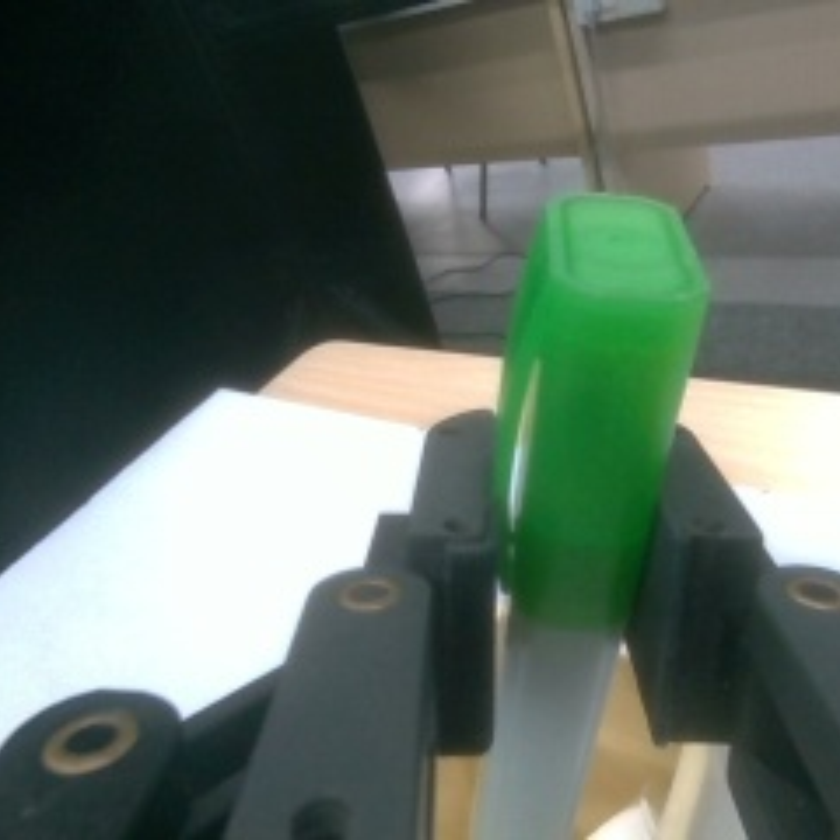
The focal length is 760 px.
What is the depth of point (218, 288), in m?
1.385
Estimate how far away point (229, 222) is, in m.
1.387
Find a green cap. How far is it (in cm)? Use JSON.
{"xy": [614, 295], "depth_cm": 7.1}
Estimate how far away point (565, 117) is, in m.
1.670
